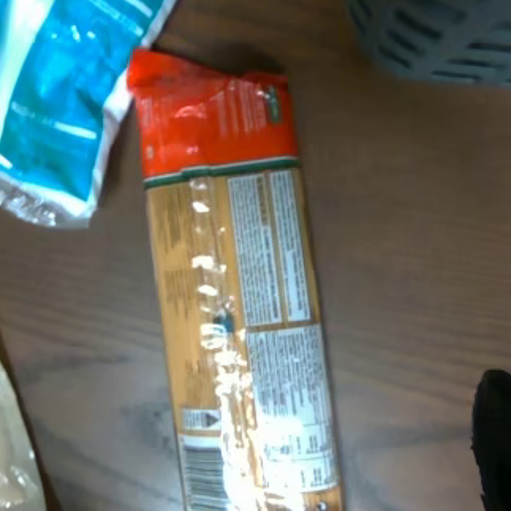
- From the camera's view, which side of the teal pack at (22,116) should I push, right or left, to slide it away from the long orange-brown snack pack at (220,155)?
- right
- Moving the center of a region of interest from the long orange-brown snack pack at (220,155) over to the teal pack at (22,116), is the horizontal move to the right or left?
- left
